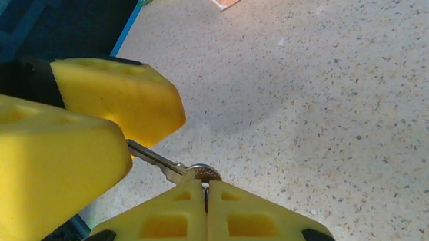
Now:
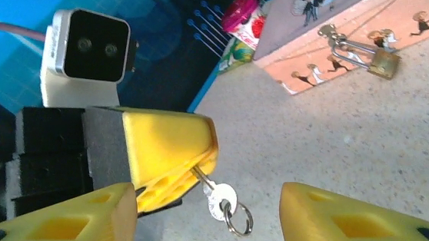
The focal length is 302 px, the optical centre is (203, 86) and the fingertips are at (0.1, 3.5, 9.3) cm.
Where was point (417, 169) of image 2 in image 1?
[352, 54]
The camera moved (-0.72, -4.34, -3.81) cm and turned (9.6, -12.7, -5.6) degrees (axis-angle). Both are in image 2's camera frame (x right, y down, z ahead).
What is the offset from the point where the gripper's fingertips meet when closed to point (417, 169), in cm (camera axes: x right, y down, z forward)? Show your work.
Same point in image 1: (352, 54)
Lens distortion: small
With the camera's turn undone = (352, 54) rotated by (-9.6, 12.7, 5.6) degrees = (448, 124)
Parallax in y = 124 - 169 = -45 px
Pixels from centre = 124 - 86 = 38 px
Depth = (focal length * move down - pixels from centre * move ahead) / parallax = (302 * (-4.34) - 38 * (-3.81)) / (-45) = (-1310.68 - (-144.78)) / (-45) = -1165.9 / (-45) = 25.9 cm
Right of the camera ~ 18.7 cm
Down from the camera ~ 7.2 cm
From the fingertips = (right, down, depth) - fingertips = (18.7, 7.2, 25.9) - (0.1, 3.5, 9.3) = (18.6, 3.7, 16.6) cm
Would closing now pinch that exact spot? no
